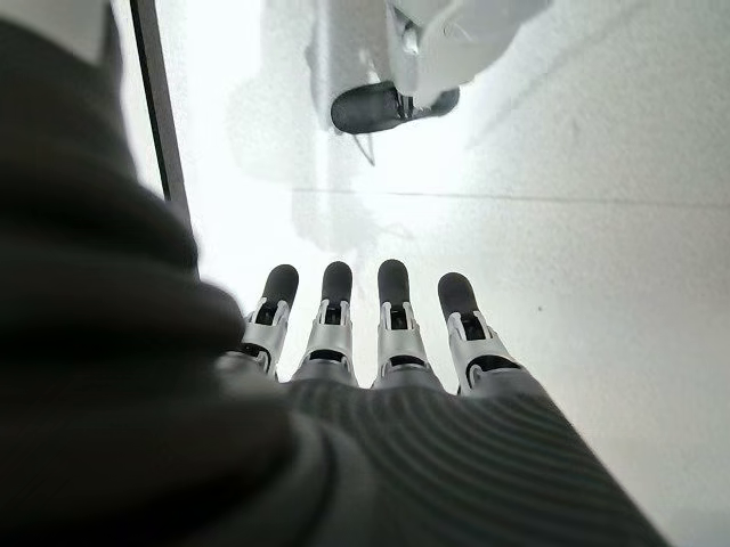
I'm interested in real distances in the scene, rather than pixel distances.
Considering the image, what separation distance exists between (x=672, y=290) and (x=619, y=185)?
0.210m

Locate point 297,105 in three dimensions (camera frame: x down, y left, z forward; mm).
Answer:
(-268, 60, 528)

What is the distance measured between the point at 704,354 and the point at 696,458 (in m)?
0.262

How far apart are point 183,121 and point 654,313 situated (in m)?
0.854

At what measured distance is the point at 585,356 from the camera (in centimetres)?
62.9

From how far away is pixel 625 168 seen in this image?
19.70 inches

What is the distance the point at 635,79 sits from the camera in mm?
458

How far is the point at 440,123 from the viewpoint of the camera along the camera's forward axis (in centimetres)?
51.8

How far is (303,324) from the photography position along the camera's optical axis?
682 mm

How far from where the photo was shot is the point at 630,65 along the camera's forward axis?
45.3cm

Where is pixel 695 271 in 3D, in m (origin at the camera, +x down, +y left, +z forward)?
(-0.009, -0.581, 0.536)

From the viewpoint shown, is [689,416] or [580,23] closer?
[580,23]

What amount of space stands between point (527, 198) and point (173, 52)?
0.593m

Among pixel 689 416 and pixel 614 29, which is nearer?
pixel 614 29

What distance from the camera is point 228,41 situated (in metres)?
0.503

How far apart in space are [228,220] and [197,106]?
7.32 inches

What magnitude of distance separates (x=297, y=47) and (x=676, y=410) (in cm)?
93.9

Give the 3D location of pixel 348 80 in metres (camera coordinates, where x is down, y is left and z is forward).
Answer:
(-0.296, -0.019, 0.508)

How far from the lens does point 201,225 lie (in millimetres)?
615

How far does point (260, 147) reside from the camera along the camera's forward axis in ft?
1.827
